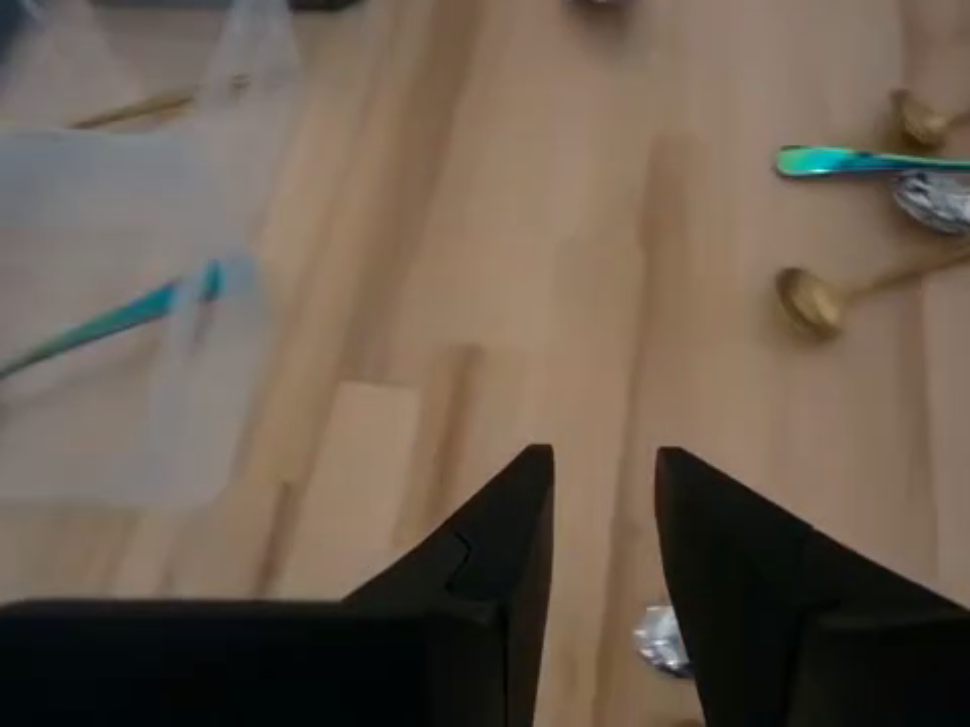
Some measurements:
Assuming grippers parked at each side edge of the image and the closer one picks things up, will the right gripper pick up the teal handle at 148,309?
No
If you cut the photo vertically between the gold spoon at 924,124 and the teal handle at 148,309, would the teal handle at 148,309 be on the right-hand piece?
No
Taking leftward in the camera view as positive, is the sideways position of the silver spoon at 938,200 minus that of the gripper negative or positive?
Negative
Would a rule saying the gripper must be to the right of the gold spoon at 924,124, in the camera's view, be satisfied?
No
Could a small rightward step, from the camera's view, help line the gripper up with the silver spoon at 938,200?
Yes
